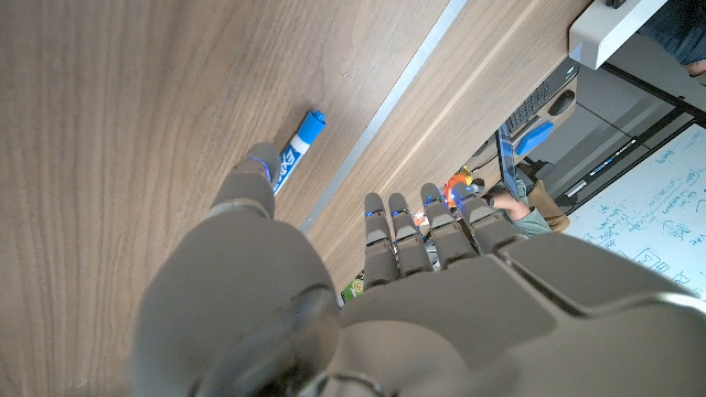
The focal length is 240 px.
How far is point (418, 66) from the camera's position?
23.7 centimetres

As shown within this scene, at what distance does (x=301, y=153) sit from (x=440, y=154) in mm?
245

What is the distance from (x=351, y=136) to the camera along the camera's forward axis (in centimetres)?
26.3

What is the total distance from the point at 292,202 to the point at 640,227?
1.879 metres

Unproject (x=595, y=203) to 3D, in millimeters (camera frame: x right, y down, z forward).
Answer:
(1402, -39, 1423)

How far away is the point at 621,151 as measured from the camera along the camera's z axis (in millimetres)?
1390

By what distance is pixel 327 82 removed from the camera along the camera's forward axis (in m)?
0.203

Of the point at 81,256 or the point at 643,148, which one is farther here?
the point at 643,148

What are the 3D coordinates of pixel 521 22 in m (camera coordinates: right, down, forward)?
(0.178, -0.184, 0.260)

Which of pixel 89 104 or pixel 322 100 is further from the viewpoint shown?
pixel 322 100

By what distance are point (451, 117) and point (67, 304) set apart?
470 mm

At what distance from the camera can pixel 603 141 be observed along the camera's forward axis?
145.0 centimetres

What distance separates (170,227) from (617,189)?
2.012 m

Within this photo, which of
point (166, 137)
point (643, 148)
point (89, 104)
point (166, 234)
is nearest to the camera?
point (89, 104)

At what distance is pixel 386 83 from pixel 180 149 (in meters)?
0.184

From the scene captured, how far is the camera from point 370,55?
20.4cm

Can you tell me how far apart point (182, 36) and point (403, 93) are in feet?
0.618

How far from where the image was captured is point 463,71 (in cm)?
27.2

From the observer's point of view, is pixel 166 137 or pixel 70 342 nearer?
pixel 166 137

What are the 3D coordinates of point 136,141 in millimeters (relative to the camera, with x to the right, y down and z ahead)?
(-150, -44, 168)

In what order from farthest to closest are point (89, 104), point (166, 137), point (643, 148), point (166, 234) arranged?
point (643, 148), point (166, 234), point (166, 137), point (89, 104)

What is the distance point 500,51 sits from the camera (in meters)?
0.278

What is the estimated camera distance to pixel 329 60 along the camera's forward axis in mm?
191
